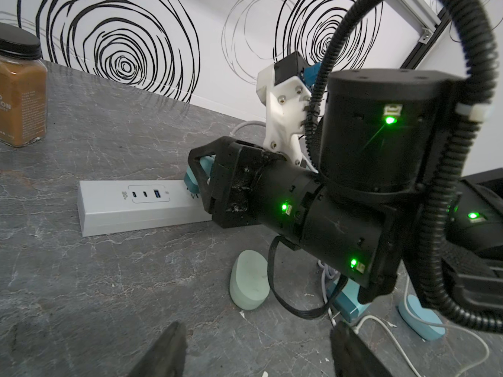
Prompt: Give three numbers, x, y, z, in m: the position of the strip relative to the camera, with axes x right, y down, z forward.
Response: (-0.123, 0.021, 0.249)

Prompt: where is the headset relative to the camera? answer as x, y, z in m, using x right, y down, z forward.
Response: (-0.006, 0.095, 0.256)

